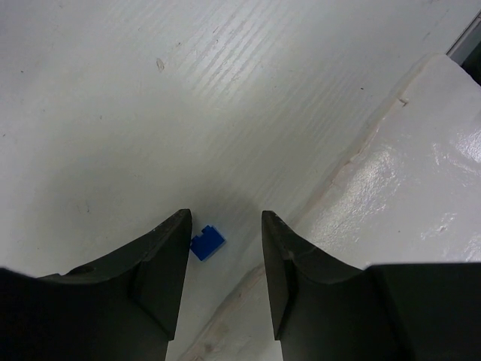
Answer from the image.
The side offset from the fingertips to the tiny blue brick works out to 1.2cm left.
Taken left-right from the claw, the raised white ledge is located 9.5cm right.
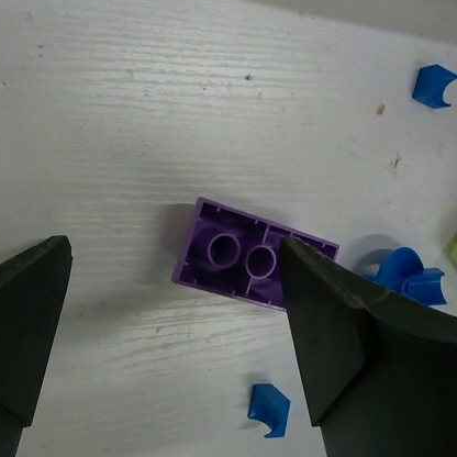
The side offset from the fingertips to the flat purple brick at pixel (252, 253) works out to 2.6cm right.
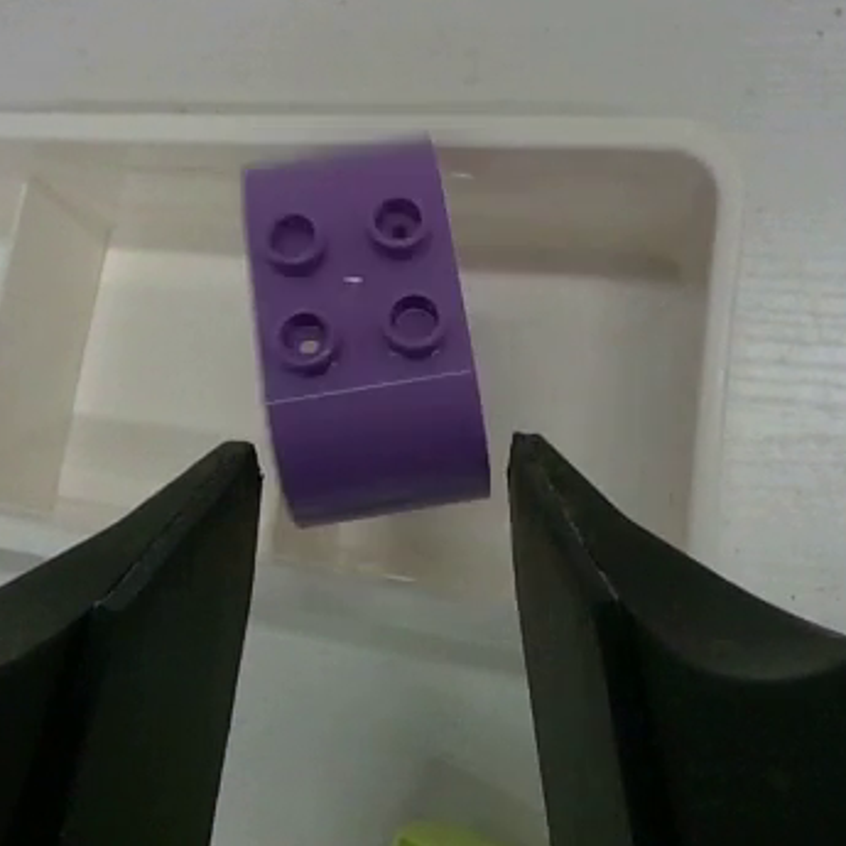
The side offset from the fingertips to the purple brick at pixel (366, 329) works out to 0.2cm left.
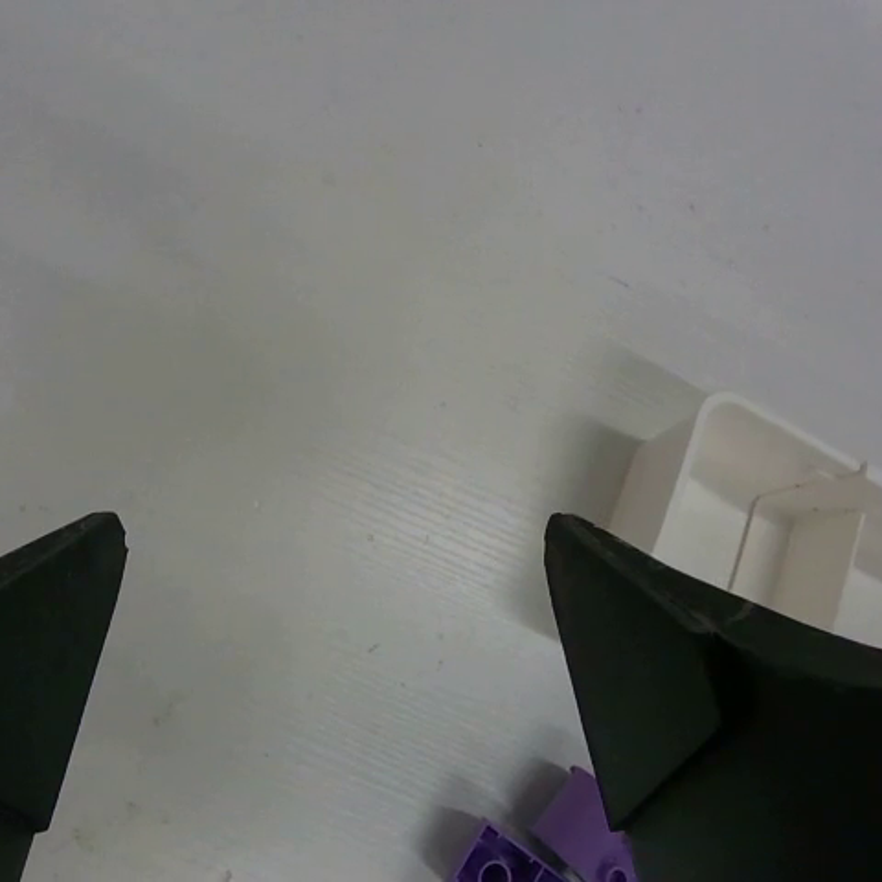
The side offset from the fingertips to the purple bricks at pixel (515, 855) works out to 6.0cm right.
